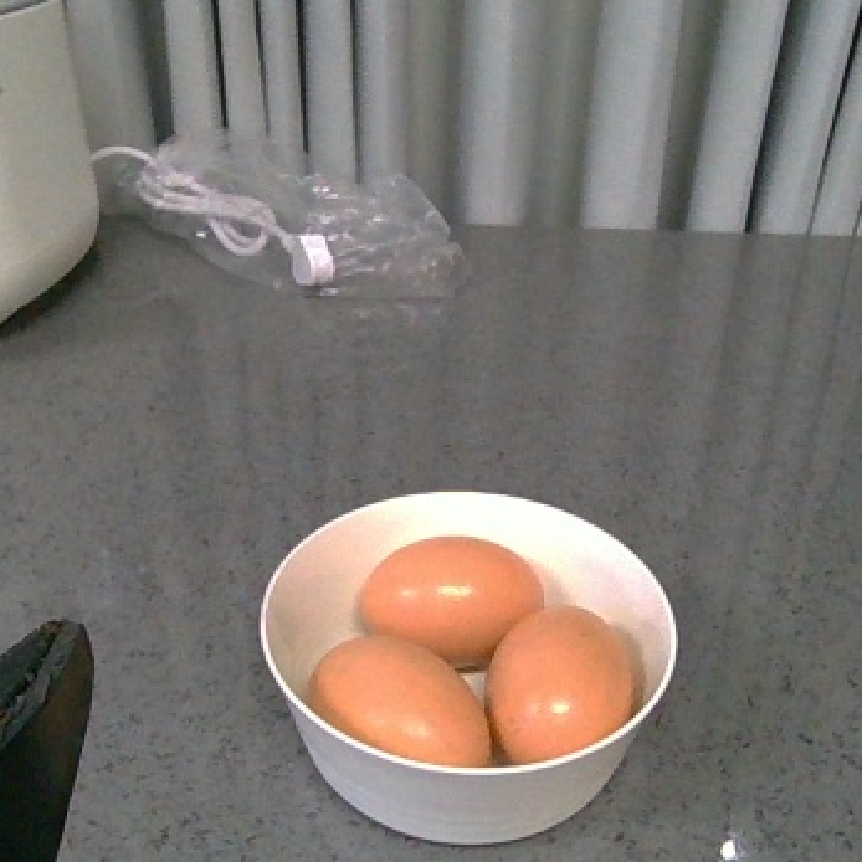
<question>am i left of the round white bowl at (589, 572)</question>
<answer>yes</answer>
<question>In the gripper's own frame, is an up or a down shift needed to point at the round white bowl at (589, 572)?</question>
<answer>Down.</answer>
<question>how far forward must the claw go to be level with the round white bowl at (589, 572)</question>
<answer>Approx. 6.9 inches.</answer>
